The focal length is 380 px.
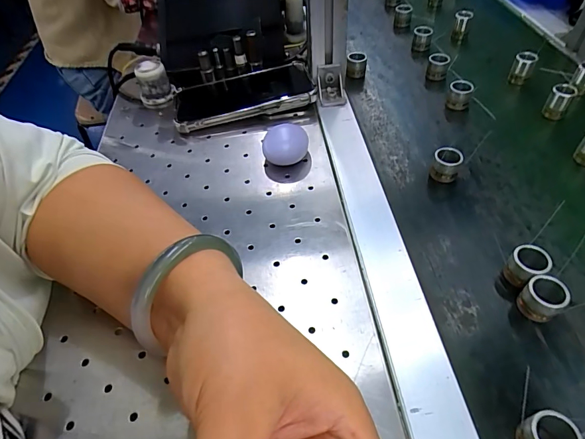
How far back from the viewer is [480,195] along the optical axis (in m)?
0.343

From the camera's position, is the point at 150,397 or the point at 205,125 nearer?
the point at 150,397

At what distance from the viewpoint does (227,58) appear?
0.462m

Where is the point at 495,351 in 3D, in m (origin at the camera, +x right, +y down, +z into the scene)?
(0.138, 0.089, 0.256)

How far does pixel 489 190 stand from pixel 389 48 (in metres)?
0.291

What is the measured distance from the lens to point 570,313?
0.267m

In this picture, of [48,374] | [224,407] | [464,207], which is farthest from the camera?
[464,207]

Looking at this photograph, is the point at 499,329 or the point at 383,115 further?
the point at 383,115

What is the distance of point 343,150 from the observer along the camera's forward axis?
0.407m

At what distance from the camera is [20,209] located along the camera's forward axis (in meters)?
0.241

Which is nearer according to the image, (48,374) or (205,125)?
(48,374)

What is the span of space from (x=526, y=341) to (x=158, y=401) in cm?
25.0

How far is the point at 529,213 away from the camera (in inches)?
13.02

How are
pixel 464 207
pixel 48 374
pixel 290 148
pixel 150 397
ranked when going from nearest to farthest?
1. pixel 150 397
2. pixel 48 374
3. pixel 464 207
4. pixel 290 148

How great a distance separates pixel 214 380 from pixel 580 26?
58.8 cm

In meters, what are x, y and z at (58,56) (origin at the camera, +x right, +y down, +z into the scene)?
(-0.475, -0.332, 0.767)

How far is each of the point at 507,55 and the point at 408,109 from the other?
17.1cm

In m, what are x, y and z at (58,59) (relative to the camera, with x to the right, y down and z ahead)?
(-0.481, -0.330, 0.777)

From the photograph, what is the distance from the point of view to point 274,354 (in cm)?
15.3

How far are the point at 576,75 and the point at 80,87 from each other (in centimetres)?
90.9

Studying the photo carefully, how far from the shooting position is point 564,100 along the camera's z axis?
0.392m

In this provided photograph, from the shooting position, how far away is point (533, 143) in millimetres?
393

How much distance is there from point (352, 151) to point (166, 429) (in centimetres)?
30.1
